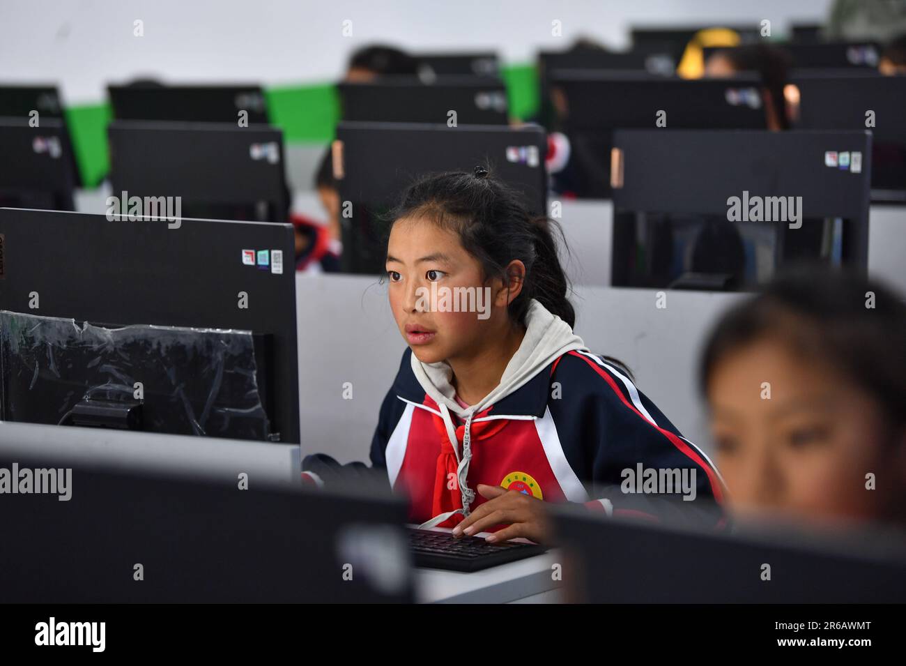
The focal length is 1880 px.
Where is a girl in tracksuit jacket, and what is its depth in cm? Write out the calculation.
Position in the image: (510, 381)
Endpoints: (398, 210), (612, 515)
Apparent span = √((612 − 398)² + (515 − 210)²) = 373 px
True span ≈ 49.9 cm
Distance = focal length × true span / apparent span = 1880 × 49.9 / 373 = 251.5 cm
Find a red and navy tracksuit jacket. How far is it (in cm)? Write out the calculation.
Position in the image: (542, 444)
Endpoints: (373, 439), (705, 455)
Apparent span = √((705 − 373)² + (455 − 439)²) = 332 px
True span ≈ 44.2 cm
Distance = focal length × true span / apparent span = 1880 × 44.2 / 332 = 250.3 cm
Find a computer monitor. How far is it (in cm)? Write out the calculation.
Position in the image: (734, 206)
Endpoints: (613, 217), (867, 193)
Apparent span = √((867 − 613)² + (217 − 193)²) = 255 px
True span ≈ 41.9 cm
Distance = focal length × true span / apparent span = 1880 × 41.9 / 255 = 308.9 cm
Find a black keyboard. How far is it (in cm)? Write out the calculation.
Position in the image: (465, 551)
Endpoints: (410, 547), (546, 549)
Apparent span = √((546 − 410)² + (549 − 547)²) = 136 px
True span ≈ 16.2 cm
Distance = focal length × true span / apparent span = 1880 × 16.2 / 136 = 223.9 cm
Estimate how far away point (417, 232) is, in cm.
251.6
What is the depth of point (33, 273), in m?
2.315
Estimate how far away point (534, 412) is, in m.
2.505
